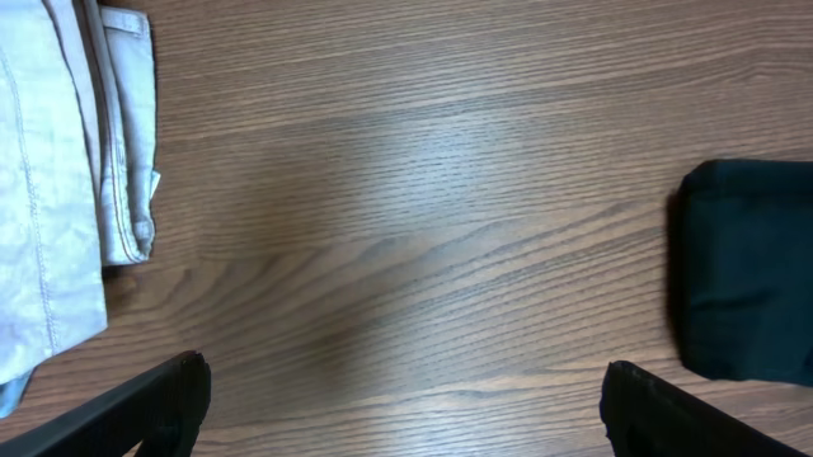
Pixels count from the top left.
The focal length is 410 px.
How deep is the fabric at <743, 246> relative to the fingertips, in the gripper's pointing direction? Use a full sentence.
Along the gripper's pointing direction, the fabric at <743, 246> lies ahead of the fingertips by 19.8 centimetres.
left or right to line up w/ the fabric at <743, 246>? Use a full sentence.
Measured against the claw, the fabric at <743, 246> lies right.
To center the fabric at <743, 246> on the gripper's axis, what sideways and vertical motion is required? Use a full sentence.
In the gripper frame, pointing the fingers straight at the fabric at <743, 246> calls for a shift of 25.1 centimetres to the right and 7.4 centimetres down.
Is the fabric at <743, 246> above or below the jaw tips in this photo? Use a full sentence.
The fabric at <743, 246> appears above the jaw tips in the photo.
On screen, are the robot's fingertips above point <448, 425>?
Yes.
